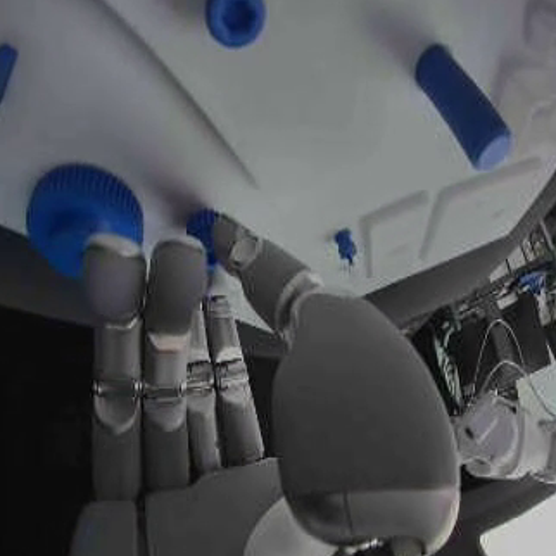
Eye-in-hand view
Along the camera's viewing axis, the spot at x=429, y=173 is 13.4 cm out.
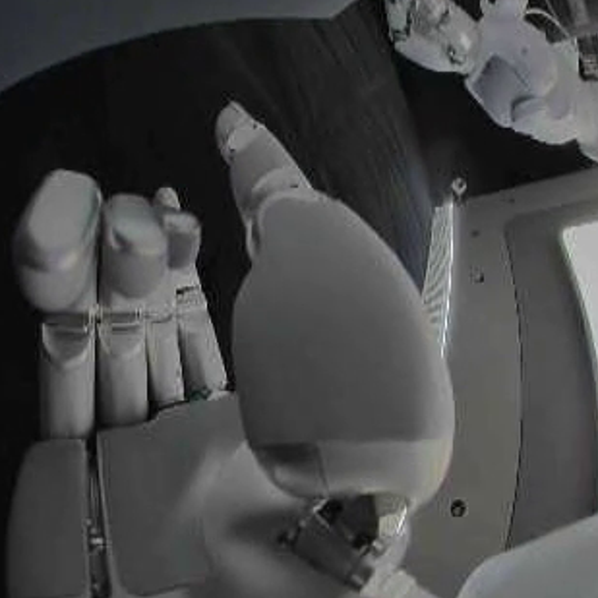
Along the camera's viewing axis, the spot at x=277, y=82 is 89.8 cm out.
